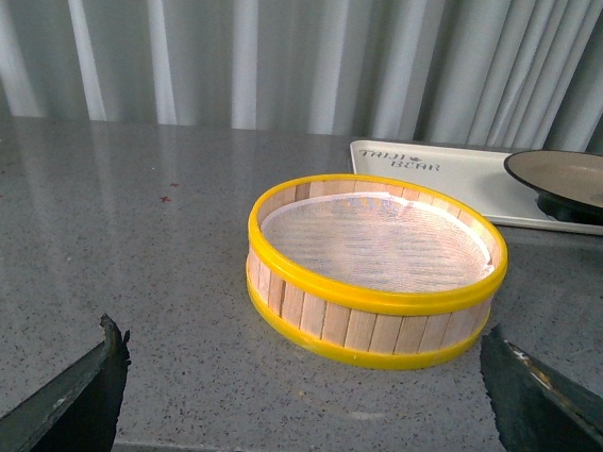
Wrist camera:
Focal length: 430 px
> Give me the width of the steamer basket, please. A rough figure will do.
About 0.19 metres
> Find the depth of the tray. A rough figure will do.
About 0.67 metres
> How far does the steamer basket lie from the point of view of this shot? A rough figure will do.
About 0.29 metres
